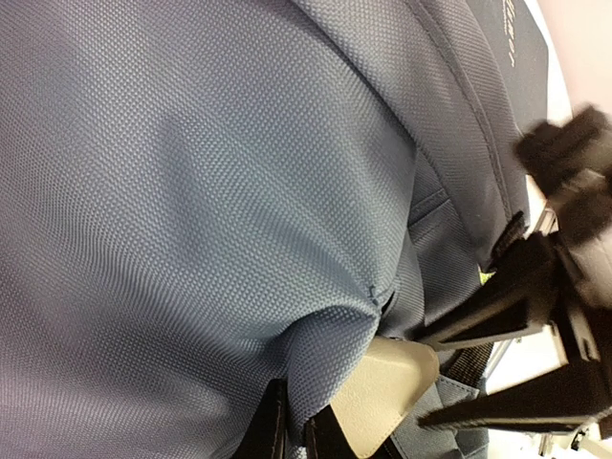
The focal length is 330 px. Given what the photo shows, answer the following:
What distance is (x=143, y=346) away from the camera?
0.092m

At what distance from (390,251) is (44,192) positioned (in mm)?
109

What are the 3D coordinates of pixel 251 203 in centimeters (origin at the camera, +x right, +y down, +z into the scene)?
(-1.2, -0.6, 9.0)

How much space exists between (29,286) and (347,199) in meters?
0.103

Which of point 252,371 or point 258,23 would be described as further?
point 252,371

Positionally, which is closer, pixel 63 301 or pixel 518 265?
pixel 63 301

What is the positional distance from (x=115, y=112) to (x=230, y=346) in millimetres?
77

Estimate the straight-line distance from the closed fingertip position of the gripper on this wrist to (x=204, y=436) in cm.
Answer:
4.6

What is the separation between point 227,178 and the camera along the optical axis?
8.7 centimetres

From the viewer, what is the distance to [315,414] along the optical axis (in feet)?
0.238

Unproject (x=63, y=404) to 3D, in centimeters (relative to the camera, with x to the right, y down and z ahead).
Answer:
(-7.7, 6.0, 7.9)

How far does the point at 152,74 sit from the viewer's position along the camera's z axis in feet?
0.245

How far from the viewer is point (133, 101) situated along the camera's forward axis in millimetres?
75

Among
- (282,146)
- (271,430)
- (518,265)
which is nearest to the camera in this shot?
(271,430)

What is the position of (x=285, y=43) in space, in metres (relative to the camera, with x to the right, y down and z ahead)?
(-0.003, -0.048, 0.079)

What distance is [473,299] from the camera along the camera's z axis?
134 millimetres

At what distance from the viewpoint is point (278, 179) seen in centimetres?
9.0

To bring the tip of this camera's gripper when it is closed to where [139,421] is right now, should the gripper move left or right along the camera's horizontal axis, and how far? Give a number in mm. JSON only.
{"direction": "left", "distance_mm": 54}

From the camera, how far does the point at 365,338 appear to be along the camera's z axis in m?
0.094

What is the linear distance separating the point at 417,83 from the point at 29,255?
0.442 ft

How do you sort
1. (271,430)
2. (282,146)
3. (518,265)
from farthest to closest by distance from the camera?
(518,265)
(282,146)
(271,430)

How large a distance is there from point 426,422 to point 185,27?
174mm

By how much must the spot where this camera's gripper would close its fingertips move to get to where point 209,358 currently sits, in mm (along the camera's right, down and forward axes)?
(-28, -8, 6)

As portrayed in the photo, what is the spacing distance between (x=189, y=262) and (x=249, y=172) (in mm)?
30

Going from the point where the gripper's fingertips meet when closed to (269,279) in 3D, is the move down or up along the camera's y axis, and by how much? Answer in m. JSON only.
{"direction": "up", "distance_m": 0.036}

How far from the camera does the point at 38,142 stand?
72mm

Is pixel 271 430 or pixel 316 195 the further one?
pixel 316 195
